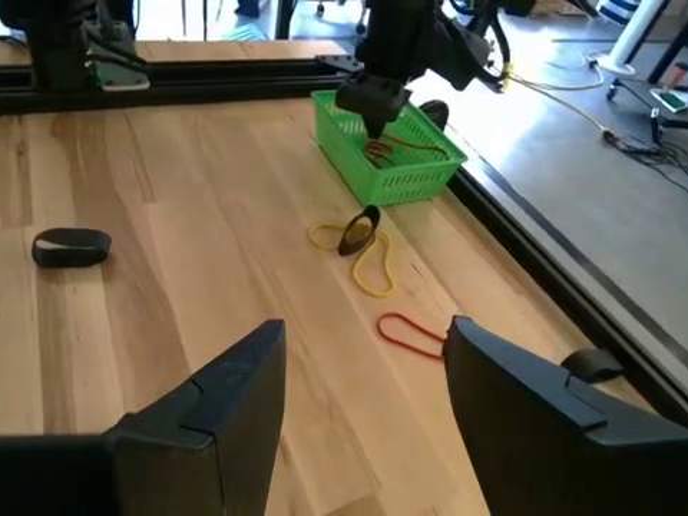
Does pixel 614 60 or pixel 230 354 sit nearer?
pixel 230 354

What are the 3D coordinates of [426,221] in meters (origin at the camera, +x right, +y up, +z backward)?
(0.083, 0.037, -0.476)

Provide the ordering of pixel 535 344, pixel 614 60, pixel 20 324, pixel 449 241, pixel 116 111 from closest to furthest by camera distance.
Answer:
pixel 20 324 < pixel 535 344 < pixel 449 241 < pixel 116 111 < pixel 614 60

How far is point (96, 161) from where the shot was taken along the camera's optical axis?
44.2 cm

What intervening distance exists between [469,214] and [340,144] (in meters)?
0.155

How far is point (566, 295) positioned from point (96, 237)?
1.303 feet

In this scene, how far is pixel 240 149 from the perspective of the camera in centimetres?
50.3

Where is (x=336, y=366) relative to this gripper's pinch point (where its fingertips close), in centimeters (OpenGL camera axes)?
(-1.2, -5.9, -22.5)

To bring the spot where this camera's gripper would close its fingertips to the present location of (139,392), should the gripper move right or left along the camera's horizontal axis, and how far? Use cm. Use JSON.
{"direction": "left", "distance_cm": 13.7}

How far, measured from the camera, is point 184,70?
0.572 m

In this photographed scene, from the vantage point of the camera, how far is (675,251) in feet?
6.872

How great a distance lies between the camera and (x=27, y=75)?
489mm

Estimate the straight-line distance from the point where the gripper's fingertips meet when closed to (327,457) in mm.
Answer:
207

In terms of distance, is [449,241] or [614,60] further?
[614,60]

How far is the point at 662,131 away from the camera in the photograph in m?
2.926

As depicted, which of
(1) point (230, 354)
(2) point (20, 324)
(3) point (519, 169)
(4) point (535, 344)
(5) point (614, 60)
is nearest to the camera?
(1) point (230, 354)

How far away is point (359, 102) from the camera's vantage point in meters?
0.396

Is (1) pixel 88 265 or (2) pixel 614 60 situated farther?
(2) pixel 614 60

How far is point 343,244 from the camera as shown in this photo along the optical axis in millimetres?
415

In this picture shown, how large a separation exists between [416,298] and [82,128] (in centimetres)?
38.4

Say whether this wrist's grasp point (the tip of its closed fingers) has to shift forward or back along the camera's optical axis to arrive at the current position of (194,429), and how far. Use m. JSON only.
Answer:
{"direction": "back", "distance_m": 0.052}

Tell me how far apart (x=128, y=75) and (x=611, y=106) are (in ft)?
11.193

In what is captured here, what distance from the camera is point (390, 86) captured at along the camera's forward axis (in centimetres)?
40.9

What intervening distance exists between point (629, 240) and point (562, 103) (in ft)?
4.381

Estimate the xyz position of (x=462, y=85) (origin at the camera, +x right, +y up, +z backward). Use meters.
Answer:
(0.109, 0.160, -0.435)

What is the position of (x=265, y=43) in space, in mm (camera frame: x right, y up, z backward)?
(-118, 323, -695)

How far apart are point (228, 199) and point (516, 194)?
1958 mm
